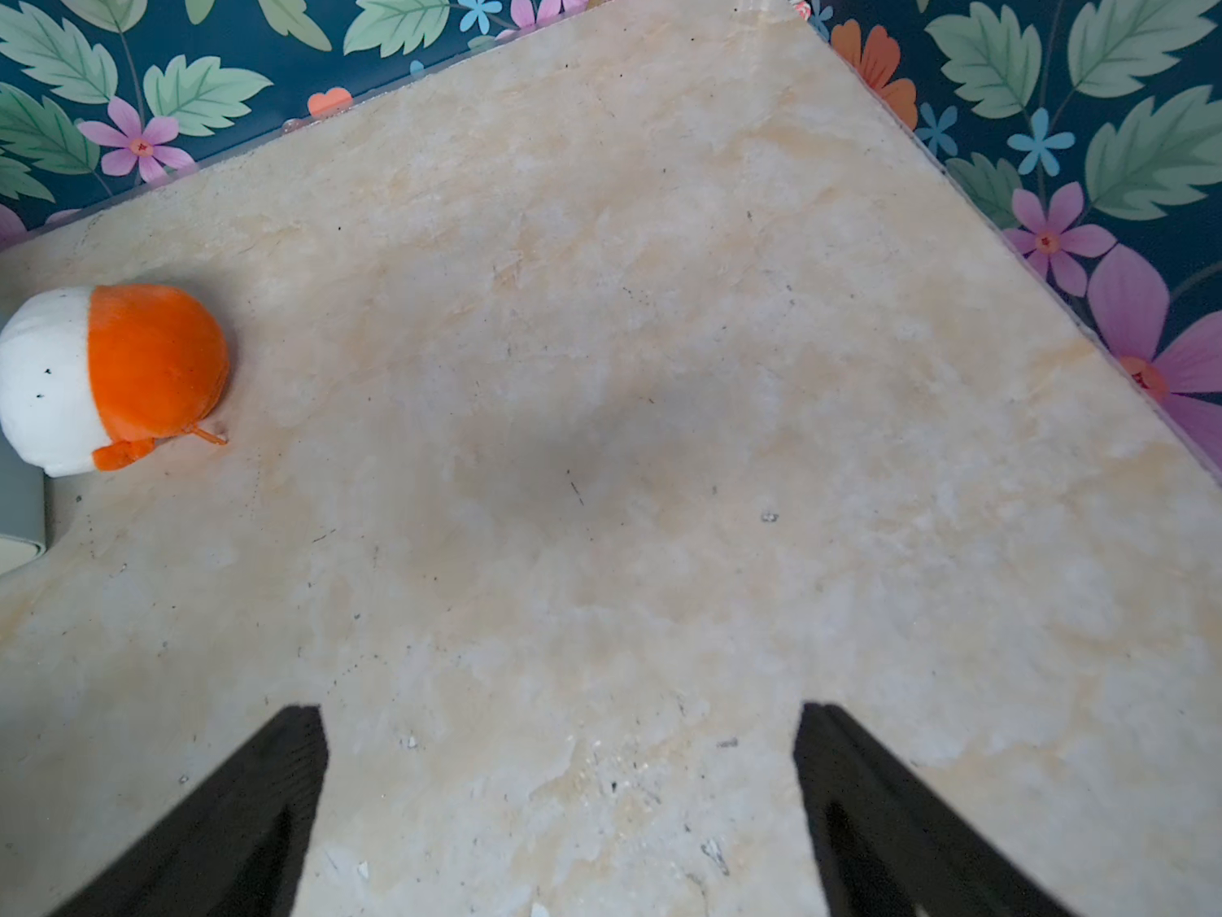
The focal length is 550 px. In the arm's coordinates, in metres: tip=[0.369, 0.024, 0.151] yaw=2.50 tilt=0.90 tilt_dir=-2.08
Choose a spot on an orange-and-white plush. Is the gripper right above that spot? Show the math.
Orange-and-white plush: pixel (111, 374)
Going straight down, the gripper lands at: (590, 717)
Error right in the image ≈ -0.212 m
Error up in the image ≈ 0.130 m
Image right, in the arm's axes = (cos(yaw), sin(yaw)) = (cos(2.50), sin(2.50)) = (-0.801, 0.598)
Image up, in the arm's axes = (-sin(yaw), cos(yaw)) = (-0.598, -0.801)
Move = error right × image right + error up × image up = -0.212 × (-0.801, 0.598) + 0.130 × (-0.598, -0.801) = (0.092, -0.231) m
Target = tip + move = (0.369, 0.024) + (0.092, -0.231) = (0.461, -0.207) m
Distance to move = √(0.092² + (-0.231)²) = 0.249 m
Lined up (within 0.02 m)? 0.249 ≥ 0.02, so no
